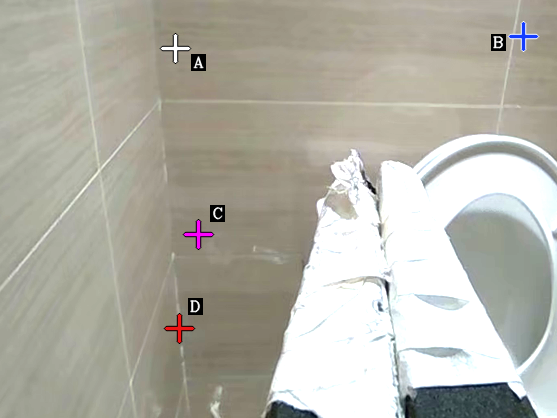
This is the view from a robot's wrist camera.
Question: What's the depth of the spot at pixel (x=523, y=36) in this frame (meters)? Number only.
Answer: 0.892

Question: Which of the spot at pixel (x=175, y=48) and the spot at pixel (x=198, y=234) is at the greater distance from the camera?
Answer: spot at pixel (x=198, y=234)

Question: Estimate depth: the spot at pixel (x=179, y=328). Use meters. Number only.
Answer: 1.120

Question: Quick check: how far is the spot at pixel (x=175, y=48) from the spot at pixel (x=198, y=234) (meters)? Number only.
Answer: 0.349

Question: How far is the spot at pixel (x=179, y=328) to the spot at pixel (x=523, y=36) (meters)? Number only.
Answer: 0.871

